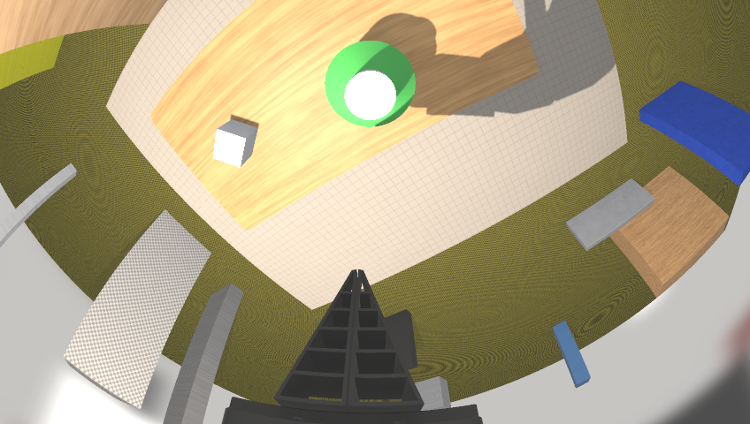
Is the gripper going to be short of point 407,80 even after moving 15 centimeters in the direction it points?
No

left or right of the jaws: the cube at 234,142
Left, I think.

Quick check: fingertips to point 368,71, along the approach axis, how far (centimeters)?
It's 6 centimeters.

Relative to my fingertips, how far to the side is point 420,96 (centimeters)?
My estimate is 7 centimeters to the right.

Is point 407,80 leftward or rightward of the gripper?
Going by the photo, right.

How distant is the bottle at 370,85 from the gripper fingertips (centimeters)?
That's about 11 centimeters.

